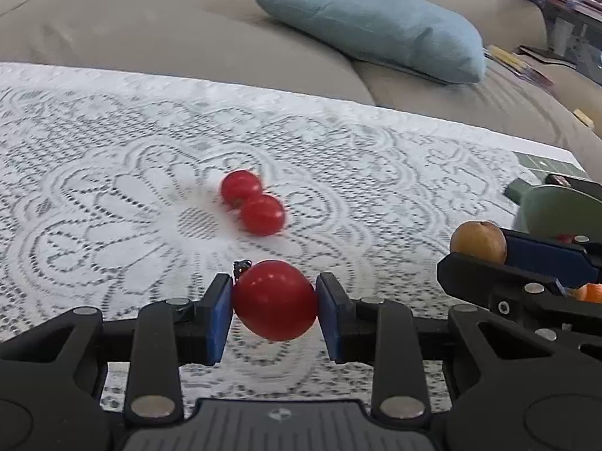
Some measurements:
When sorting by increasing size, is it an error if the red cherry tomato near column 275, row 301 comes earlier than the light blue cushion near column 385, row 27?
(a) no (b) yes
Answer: a
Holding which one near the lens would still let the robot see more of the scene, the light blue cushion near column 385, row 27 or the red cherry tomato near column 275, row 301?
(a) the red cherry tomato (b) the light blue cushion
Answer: a
